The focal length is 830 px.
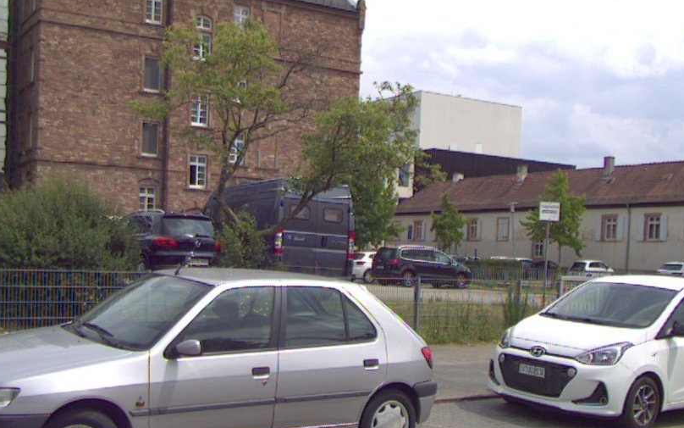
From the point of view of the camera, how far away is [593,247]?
6675cm

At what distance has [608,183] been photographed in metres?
67.4

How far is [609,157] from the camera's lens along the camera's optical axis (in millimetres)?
70393

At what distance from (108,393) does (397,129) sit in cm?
1109

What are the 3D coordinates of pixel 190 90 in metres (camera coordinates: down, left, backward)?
(-1.82, 2.37, -12.84)

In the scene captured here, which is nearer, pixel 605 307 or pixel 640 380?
pixel 640 380

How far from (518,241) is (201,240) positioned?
58905mm

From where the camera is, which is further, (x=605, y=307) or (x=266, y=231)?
(x=266, y=231)

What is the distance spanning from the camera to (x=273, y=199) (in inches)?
704

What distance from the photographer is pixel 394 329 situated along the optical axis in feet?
22.2

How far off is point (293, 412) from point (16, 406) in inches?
85.1

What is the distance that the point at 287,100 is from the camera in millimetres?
13778

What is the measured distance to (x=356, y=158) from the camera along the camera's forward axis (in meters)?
13.8

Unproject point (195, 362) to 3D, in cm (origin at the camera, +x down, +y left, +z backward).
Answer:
(95, 99, -548)

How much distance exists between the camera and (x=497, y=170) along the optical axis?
79706 mm

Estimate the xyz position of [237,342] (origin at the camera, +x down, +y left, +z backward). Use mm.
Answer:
(877, 746, -5820)

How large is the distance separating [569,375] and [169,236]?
9.83 m

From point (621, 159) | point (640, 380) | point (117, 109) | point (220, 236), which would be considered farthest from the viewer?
point (621, 159)

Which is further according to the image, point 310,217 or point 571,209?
point 571,209

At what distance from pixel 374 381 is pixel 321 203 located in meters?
11.8

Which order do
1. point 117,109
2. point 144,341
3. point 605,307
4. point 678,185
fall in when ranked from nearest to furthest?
point 144,341 < point 605,307 < point 117,109 < point 678,185

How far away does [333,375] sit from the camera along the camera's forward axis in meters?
6.34

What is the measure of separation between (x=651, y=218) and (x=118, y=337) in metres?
62.8
